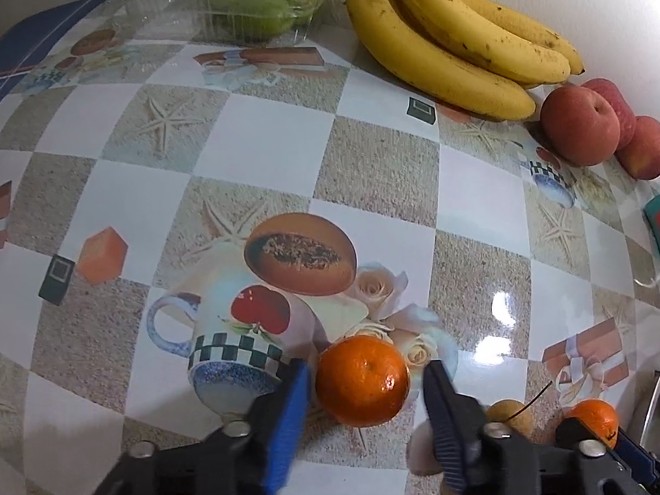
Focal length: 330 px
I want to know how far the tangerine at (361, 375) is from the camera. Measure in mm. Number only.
113
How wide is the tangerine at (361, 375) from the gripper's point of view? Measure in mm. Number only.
35
